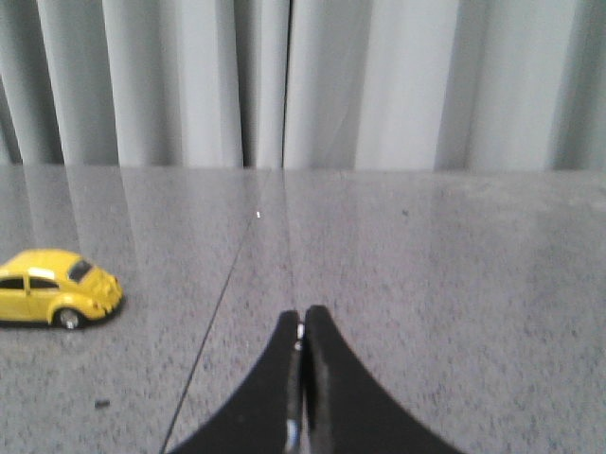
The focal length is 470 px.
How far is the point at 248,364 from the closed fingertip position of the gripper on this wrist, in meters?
0.170

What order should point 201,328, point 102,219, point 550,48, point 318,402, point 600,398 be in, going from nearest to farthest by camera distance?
1. point 318,402
2. point 600,398
3. point 201,328
4. point 102,219
5. point 550,48

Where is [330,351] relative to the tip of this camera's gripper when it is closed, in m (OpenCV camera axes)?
(0.003, -0.006, -0.026)

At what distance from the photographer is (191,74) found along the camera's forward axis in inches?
26.25

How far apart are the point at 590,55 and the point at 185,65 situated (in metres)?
0.562

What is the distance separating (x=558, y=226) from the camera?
1.593ft

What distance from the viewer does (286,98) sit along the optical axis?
68.0cm

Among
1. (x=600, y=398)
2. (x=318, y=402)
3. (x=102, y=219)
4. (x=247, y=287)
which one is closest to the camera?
(x=318, y=402)

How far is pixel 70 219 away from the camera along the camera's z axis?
0.494 meters

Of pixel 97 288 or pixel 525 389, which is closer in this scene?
pixel 525 389

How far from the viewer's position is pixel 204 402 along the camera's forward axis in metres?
0.245

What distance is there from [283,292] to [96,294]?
130 millimetres

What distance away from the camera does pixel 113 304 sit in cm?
32.0

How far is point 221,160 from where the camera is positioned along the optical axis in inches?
27.56

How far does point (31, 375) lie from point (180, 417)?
0.318 feet

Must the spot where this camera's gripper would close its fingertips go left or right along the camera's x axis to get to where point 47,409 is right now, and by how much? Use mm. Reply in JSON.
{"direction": "left", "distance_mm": 132}

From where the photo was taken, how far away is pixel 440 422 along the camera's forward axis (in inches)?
9.17

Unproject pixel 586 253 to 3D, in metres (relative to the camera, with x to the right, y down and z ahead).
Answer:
(0.258, 0.033, 0.424)

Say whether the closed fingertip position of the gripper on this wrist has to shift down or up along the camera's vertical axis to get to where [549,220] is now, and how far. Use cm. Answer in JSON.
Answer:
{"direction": "up", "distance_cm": 2.7}

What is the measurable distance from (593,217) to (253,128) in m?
0.454

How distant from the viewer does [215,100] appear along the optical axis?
2.199 ft

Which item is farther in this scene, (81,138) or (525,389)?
(81,138)

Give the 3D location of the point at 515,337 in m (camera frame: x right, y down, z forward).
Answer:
(0.137, 0.077, 0.300)

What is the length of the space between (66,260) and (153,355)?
9.6 centimetres

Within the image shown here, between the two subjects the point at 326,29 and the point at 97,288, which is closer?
the point at 97,288

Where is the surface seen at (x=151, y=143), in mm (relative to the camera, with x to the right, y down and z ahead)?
(-224, -110, 708)

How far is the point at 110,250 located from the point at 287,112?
35.3 centimetres
